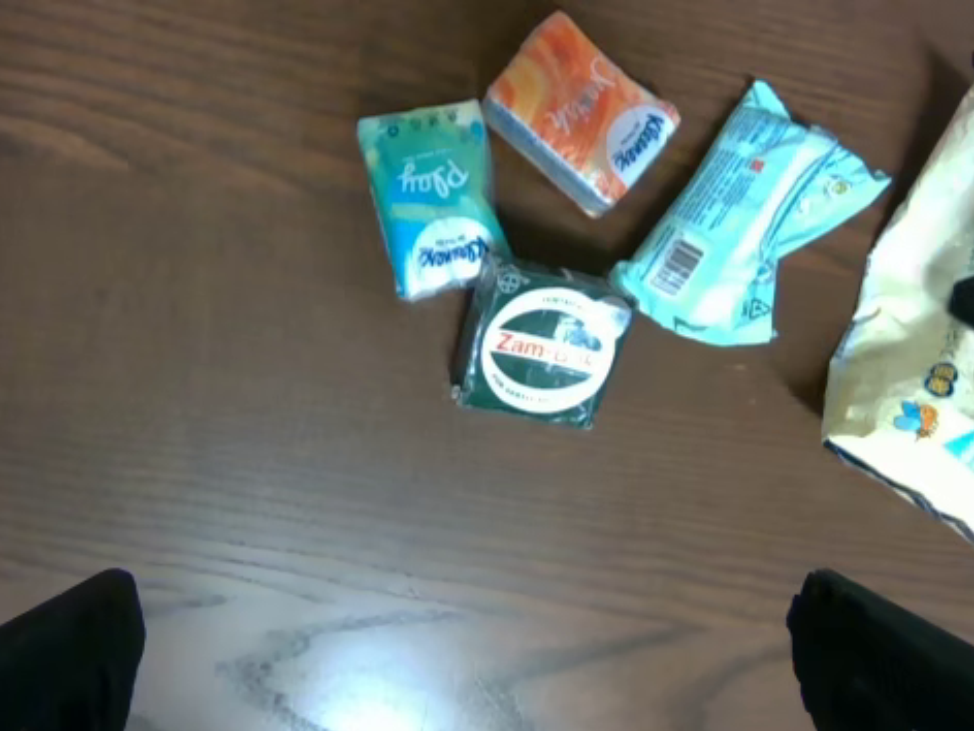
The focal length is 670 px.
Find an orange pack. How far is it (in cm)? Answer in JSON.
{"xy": [582, 114], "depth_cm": 28.3}
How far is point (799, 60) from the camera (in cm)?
33.1
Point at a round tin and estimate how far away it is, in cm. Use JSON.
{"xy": [545, 345], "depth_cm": 27.5}
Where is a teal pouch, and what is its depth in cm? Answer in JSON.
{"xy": [748, 207], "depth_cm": 28.9}
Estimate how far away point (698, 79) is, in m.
0.324
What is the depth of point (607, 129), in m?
0.284
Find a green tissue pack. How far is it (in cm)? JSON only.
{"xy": [424, 201], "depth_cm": 27.1}
